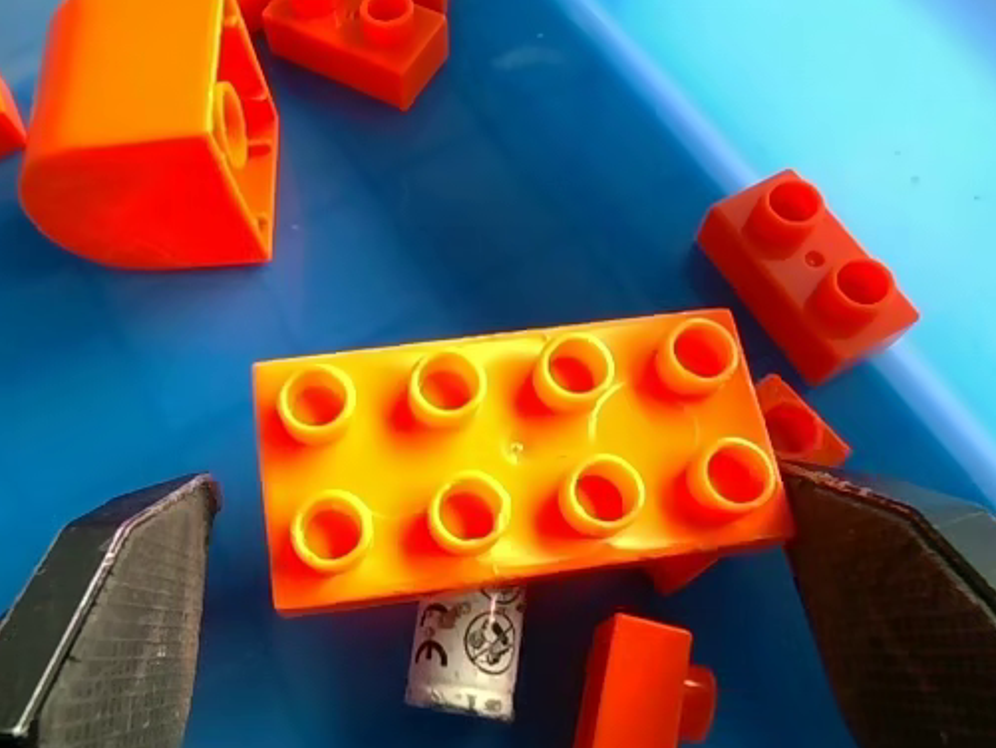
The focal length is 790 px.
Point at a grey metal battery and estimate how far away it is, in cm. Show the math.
Position in the image: (462, 653)
Opposite edges: (413, 645), (517, 656)
Size in pixels = √((517 - 413)² + (656 - 645)²) = 105 px
True size ≈ 1.3 cm
Distance from the camera = focal length × true size / size in pixels = 790 × 1.3 / 105 = 9.8 cm
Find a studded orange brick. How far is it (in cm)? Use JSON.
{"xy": [513, 458], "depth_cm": 8.9}
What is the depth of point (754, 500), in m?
0.087
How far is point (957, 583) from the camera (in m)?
0.063
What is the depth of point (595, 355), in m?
0.090
